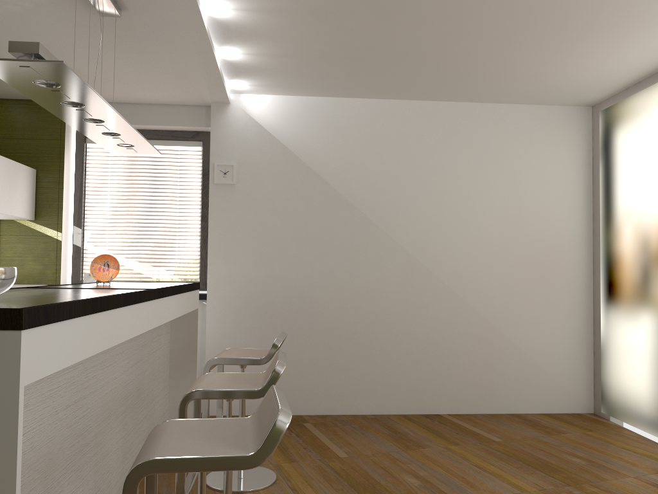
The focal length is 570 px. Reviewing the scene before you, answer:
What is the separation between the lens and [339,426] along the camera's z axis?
454 cm

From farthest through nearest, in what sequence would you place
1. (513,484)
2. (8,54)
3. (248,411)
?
1. (248,411)
2. (8,54)
3. (513,484)

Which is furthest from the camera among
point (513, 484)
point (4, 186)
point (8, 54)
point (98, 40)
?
point (4, 186)

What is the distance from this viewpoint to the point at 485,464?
368cm

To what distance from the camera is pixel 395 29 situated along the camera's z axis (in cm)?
358

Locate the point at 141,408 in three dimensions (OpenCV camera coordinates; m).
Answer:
(-1.13, 0.97, 3.44)

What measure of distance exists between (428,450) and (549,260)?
2149mm

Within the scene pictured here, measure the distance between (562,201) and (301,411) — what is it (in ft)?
9.73

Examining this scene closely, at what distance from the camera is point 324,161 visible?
4968 mm

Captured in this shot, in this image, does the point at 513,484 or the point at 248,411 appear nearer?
the point at 513,484

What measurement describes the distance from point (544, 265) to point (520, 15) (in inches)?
96.2

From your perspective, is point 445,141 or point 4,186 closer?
point 4,186

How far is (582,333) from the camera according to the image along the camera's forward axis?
5087 millimetres

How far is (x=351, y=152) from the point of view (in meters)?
4.99

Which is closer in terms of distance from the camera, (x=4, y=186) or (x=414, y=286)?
(x=4, y=186)

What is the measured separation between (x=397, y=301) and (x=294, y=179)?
139 cm

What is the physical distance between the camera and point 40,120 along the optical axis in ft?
16.1

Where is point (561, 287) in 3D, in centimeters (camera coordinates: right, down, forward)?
(208, 36, 509)

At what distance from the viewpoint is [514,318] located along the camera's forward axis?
16.6ft

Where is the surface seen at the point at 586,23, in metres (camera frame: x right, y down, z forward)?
(1.56, -1.35, 3.46)

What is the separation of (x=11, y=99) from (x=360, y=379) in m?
3.84

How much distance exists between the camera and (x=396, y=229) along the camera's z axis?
4.99m

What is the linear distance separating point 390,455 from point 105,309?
246 centimetres
